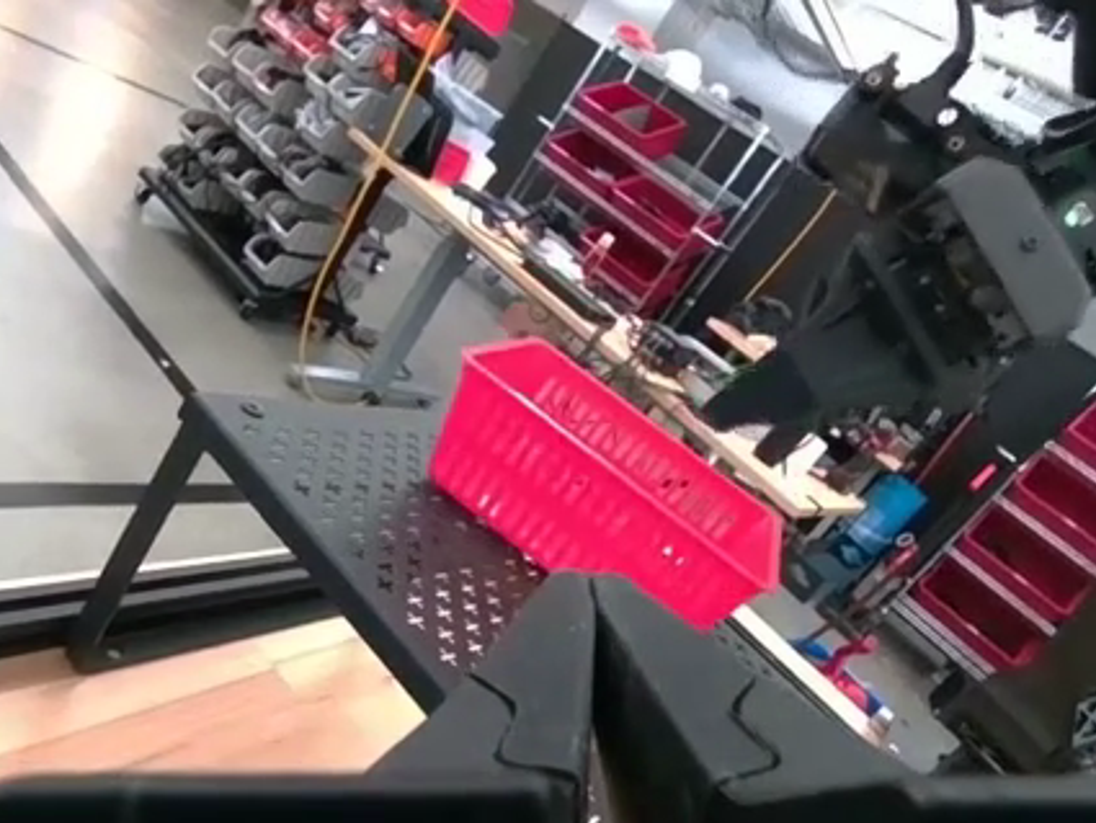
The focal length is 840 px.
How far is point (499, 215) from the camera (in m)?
2.599
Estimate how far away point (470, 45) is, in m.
2.678
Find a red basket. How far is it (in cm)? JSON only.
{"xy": [568, 473], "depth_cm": 34.6}
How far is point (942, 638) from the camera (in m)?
3.710
